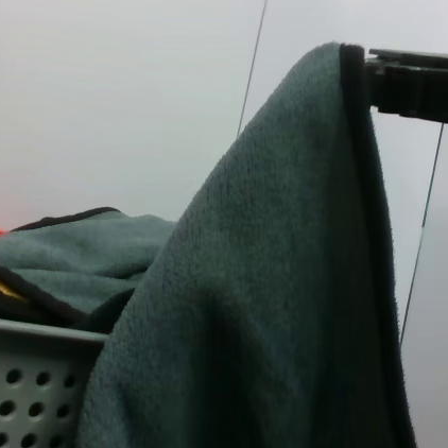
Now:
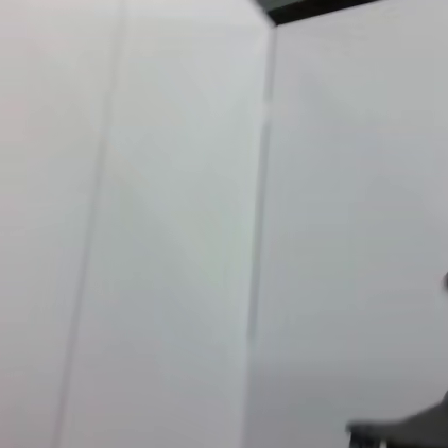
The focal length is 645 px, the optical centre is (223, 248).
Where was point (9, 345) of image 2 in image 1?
[169, 121]
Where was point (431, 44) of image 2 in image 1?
out of view
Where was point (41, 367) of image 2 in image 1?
[202, 154]
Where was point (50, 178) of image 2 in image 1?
out of view
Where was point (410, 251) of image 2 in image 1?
out of view
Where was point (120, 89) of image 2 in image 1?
out of view
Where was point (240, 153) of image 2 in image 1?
out of view
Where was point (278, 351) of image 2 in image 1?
out of view
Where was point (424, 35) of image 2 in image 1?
out of view
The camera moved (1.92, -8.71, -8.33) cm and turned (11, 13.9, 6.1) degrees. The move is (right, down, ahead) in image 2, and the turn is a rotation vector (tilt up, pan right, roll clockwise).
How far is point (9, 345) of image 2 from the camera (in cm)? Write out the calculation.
Same point in image 1: (169, 121)
Lens distortion: small
With the camera's turn undone = (169, 121) rotated by (-11, -13.9, -6.1) degrees = (0, 259)
Shift in y = 259 - 345 = -86 px
Pixels from centre = 259 - 248 = 11 px
Depth = (focal length * move down - pixels from centre * move ahead) / shift = (645 * (-8.71) - 11 * (-8.33)) / (-86) = (-5617.95 - (-91.63)) / (-86) = -5526.32 / (-86) = 64.3 cm
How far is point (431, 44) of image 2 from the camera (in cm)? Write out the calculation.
Same point in image 1: out of view, so can't triangulate
Depth by eye: about 110.3 cm
